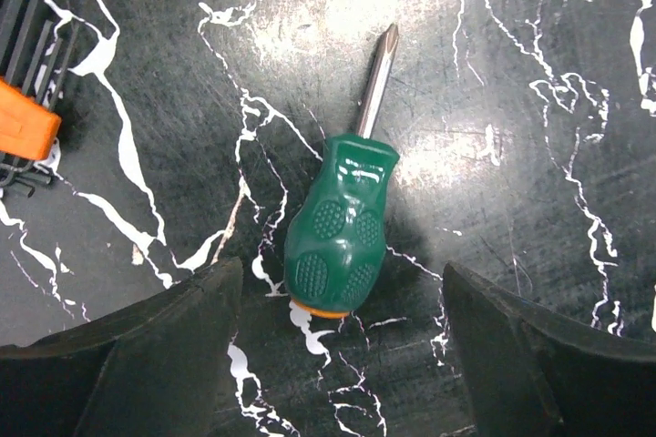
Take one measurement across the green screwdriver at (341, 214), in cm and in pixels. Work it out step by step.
True size ≈ 8.5 cm
Opposite edges: (321, 315), (370, 74)
Size in pixels = √((370 - 321)² + (315 - 74)²) = 246 px
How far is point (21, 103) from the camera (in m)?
0.117
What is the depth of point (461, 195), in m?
0.157
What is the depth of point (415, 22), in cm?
13.6
